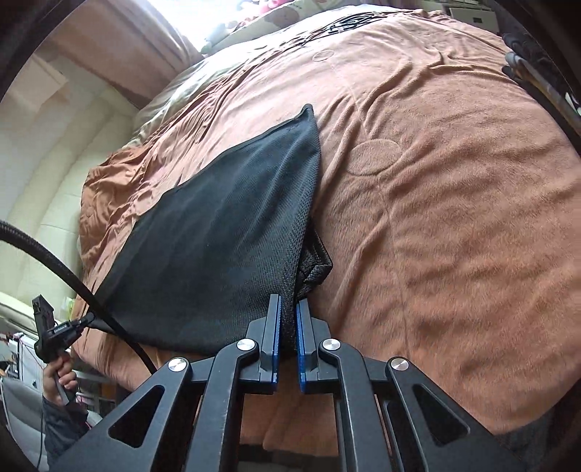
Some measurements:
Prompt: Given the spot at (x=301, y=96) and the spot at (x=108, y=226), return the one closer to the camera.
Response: The spot at (x=301, y=96)

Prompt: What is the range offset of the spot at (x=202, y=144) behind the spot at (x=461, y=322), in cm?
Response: Approx. 39.5 cm

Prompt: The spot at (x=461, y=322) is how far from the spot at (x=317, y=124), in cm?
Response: Approx. 26.6 cm

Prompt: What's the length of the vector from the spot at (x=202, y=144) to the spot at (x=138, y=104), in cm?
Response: Approx. 143.4 cm

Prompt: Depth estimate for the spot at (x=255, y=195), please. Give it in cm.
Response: Approx. 23.3 cm

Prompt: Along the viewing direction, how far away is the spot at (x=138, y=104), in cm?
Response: Approx. 122.4 cm

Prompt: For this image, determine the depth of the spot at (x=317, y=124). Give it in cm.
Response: Approx. 26.5 cm

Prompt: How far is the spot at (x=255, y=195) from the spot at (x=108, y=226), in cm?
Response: Approx. 82.7 cm

